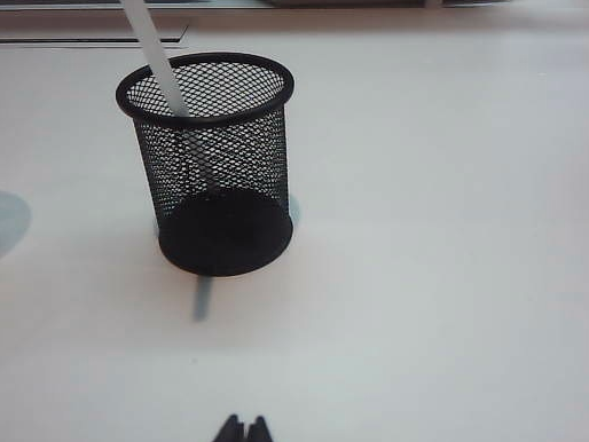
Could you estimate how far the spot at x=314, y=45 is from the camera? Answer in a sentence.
In this image, the depth of the spot at x=314, y=45 is roughly 61.1cm.
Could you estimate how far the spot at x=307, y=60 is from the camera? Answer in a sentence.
In this image, the depth of the spot at x=307, y=60 is roughly 57.1cm.
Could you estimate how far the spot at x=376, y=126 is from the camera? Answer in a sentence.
In this image, the depth of the spot at x=376, y=126 is roughly 44.8cm.
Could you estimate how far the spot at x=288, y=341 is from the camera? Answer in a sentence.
In this image, the depth of the spot at x=288, y=341 is roughly 26.2cm.
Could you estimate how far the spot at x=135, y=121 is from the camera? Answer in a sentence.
In this image, the depth of the spot at x=135, y=121 is roughly 26.0cm.
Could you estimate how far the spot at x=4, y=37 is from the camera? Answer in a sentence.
In this image, the depth of the spot at x=4, y=37 is roughly 64.0cm.
